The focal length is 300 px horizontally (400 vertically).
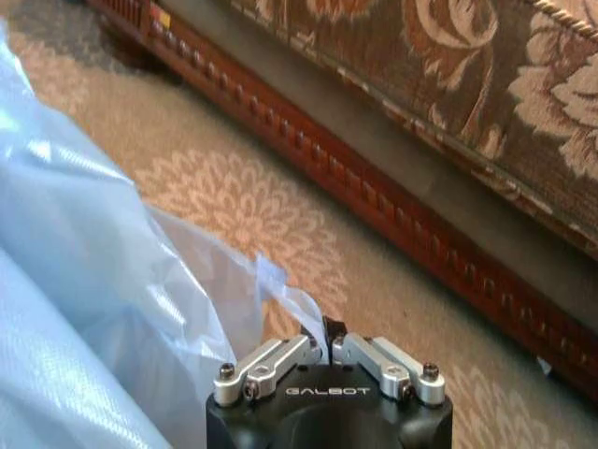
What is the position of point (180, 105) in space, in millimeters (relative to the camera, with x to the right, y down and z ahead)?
(-312, -241, 781)

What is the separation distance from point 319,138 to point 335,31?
18.1cm

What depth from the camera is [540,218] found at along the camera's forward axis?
1.530ft

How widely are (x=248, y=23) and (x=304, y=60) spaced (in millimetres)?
130

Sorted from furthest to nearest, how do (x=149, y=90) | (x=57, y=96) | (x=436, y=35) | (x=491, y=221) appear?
(x=149, y=90) > (x=57, y=96) > (x=491, y=221) > (x=436, y=35)

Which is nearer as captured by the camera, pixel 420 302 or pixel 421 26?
pixel 421 26

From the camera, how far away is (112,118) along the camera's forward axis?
0.650m

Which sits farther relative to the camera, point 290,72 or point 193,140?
point 193,140

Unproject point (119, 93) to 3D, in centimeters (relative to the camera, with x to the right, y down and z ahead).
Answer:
(-43.2, -24.2, 71.4)

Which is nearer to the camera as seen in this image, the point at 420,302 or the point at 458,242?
the point at 458,242

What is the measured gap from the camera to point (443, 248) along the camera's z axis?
0.599 meters

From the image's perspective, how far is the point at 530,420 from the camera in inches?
23.05

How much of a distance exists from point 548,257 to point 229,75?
26.66 inches

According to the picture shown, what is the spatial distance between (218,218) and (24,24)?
632 mm

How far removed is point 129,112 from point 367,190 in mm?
545

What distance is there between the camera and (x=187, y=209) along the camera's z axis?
577 millimetres

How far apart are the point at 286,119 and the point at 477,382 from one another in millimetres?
553

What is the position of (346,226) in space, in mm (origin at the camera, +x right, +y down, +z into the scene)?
(109, -6, 743)

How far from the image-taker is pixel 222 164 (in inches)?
27.62

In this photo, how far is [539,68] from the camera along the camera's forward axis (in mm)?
402

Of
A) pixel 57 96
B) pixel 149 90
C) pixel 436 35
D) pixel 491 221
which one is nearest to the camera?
pixel 436 35

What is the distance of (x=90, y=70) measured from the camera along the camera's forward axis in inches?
28.43

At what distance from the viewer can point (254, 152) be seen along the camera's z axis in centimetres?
77.9
